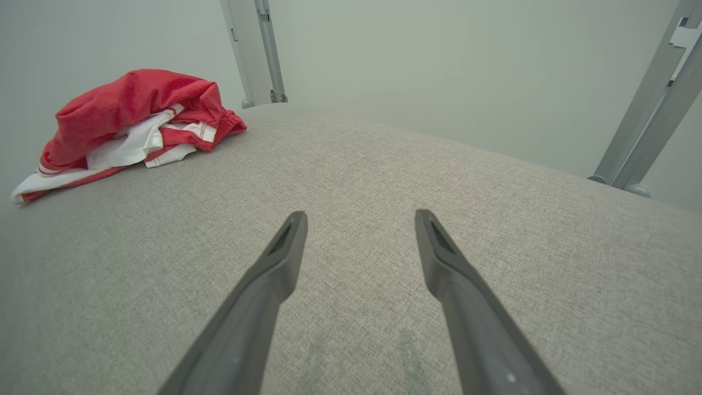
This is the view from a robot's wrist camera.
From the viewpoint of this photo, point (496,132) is 59cm away.
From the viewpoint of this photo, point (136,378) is 15cm away.
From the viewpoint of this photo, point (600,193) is 25cm away.
